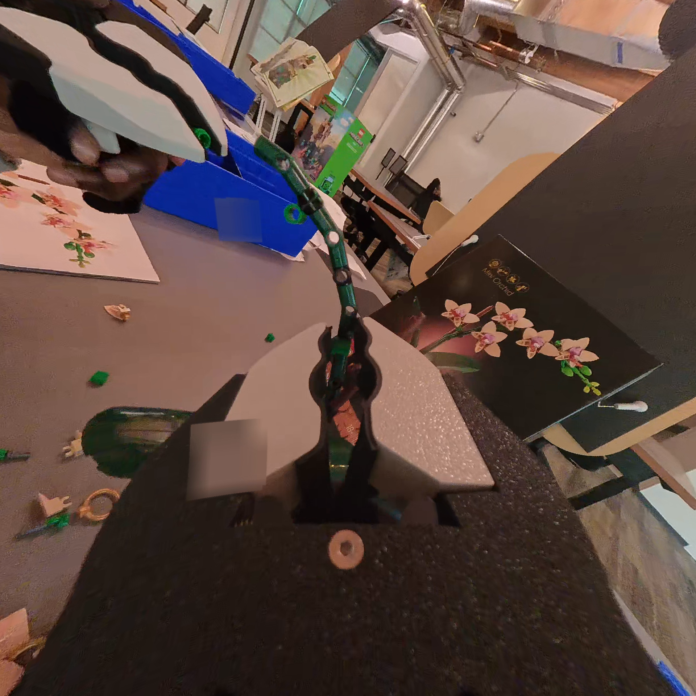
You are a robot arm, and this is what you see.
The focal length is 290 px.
| depth at the open instruction booklet at pixel (56, 226) | 30.5cm |
| depth at pixel (503, 17) | 308.8cm |
| depth at the grey table at pixel (211, 301) | 36.9cm |
| depth at the black orchid set box at pixel (527, 339) | 26.9cm |
| depth at pixel (675, 188) | 30.0cm |
| depth at pixel (568, 61) | 358.8cm |
| camera range gap pixel (545, 87) over the curved dark green lego stem at pixel (340, 256) | 392.7cm |
